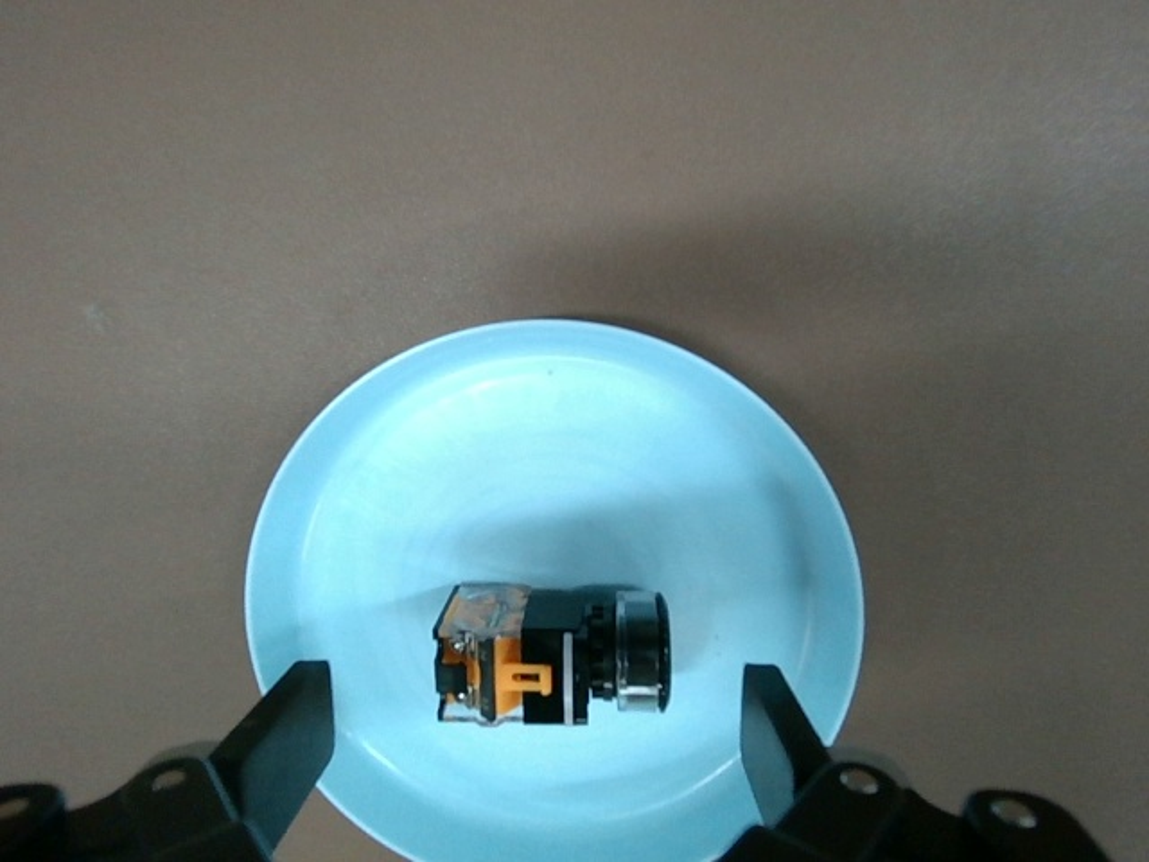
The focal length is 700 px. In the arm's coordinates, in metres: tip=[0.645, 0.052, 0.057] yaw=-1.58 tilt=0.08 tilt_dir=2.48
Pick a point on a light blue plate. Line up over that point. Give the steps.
Light blue plate: pixel (544, 453)
Where the gripper would land: (547, 651)
Offset right in the image ≈ -0.001 m
Offset up in the image ≈ 0.050 m
Image right, in the arm's axes = (cos(yaw), sin(yaw)) = (cos(-1.58), sin(-1.58)) = (-0.009, -1.000)
Image up, in the arm's axes = (-sin(yaw), cos(yaw)) = (1.000, -0.009)
Move = offset right × image right + offset up × image up = -0.001 × (-0.009, -1.000) + 0.050 × (1.000, -0.009) = (0.050, 0.001) m
New position = tip + move = (0.645, 0.052) + (0.050, 0.001) = (0.695, 0.053) m
Distance to move = √(0.050² + 0.001²) = 0.050 m
Lined up already (within 0.02 m)? 0.050 ≥ 0.02, so no
